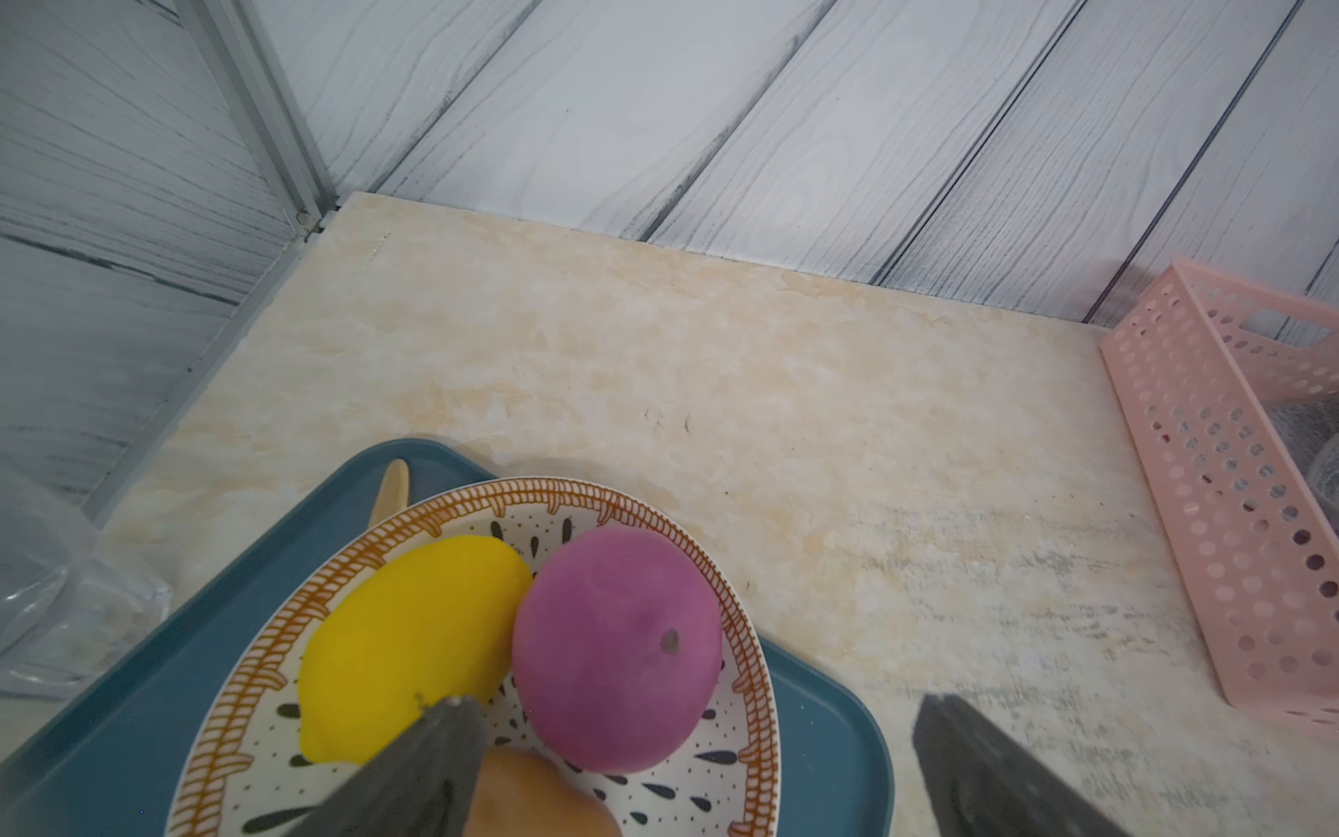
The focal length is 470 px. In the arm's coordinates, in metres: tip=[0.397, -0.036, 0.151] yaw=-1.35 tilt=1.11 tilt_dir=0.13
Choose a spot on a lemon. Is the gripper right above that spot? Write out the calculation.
Lemon: pixel (413, 637)
Going straight down, the gripper lands at: (638, 736)
Gap right in the picture ≈ -0.081 m
Gap up in the picture ≈ 0.028 m
Picture right, in the arm's axes = (cos(yaw), sin(yaw)) = (cos(-1.35), sin(-1.35)) = (0.219, -0.976)
Picture up, in the arm's axes = (-sin(yaw), cos(yaw)) = (0.976, 0.219)
Move = gap right * picture right + gap up * picture up = -0.081 * (0.219, -0.976) + 0.028 * (0.976, 0.219) = (0.010, 0.085) m
New position = tip + move = (0.397, -0.036) + (0.010, 0.085) = (0.407, 0.049) m
Length of the move = sqrt(0.010^2 + 0.085^2) = 0.086 m
Lined up (within 0.02 m)? 0.086 >= 0.02, so no
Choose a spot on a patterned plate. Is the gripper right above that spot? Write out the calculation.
Patterned plate: pixel (507, 501)
Going straight down, the gripper lands at: (638, 736)
Gap right in the picture ≈ -0.064 m
Gap up in the picture ≈ 0.092 m
Picture right, in the arm's axes = (cos(yaw), sin(yaw)) = (cos(-1.35), sin(-1.35)) = (0.219, -0.976)
Picture up, in the arm's axes = (-sin(yaw), cos(yaw)) = (0.976, 0.219)
Move = gap right * picture right + gap up * picture up = -0.064 * (0.219, -0.976) + 0.092 * (0.976, 0.219) = (0.076, 0.083) m
New position = tip + move = (0.397, -0.036) + (0.076, 0.083) = (0.473, 0.047) m
Length of the move = sqrt(0.076^2 + 0.083^2) = 0.113 m
Lined up (within 0.02 m)? 0.113 >= 0.02, so no
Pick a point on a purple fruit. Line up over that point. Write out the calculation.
Purple fruit: pixel (617, 653)
Going straight down, the gripper lands at: (638, 736)
Gap right in the picture ≈ -0.010 m
Gap up in the picture ≈ 0.021 m
Picture right, in the arm's axes = (cos(yaw), sin(yaw)) = (cos(-1.35), sin(-1.35)) = (0.219, -0.976)
Picture up, in the arm's axes = (-sin(yaw), cos(yaw)) = (0.976, 0.219)
Move = gap right * picture right + gap up * picture up = -0.010 * (0.219, -0.976) + 0.021 * (0.976, 0.219) = (0.018, 0.014) m
New position = tip + move = (0.397, -0.036) + (0.018, 0.014) = (0.415, -0.022) m
Length of the move = sqrt(0.018^2 + 0.014^2) = 0.023 m
Lined up to begin with (within 0.02 m)? 0.023 >= 0.02, so no
